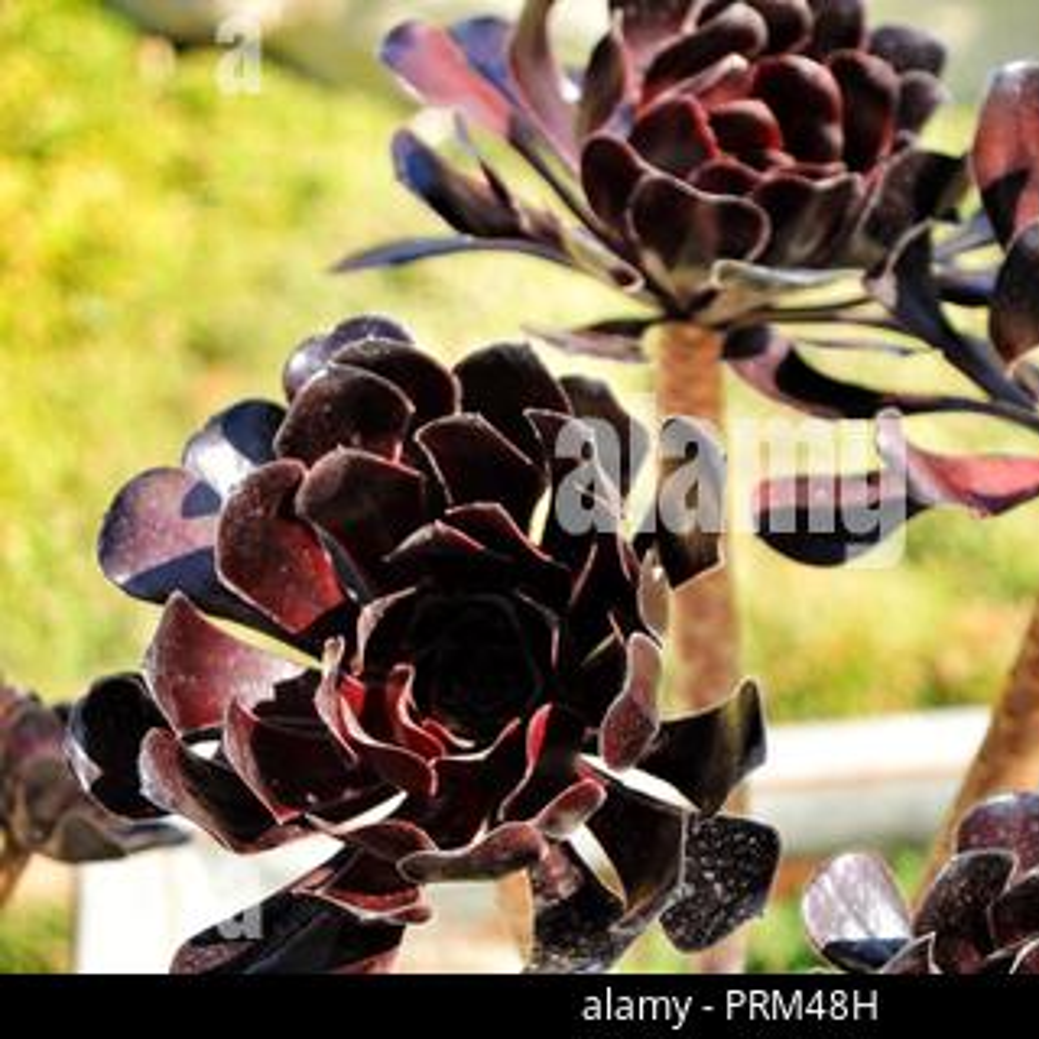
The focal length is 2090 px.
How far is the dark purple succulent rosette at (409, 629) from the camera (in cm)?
65.4
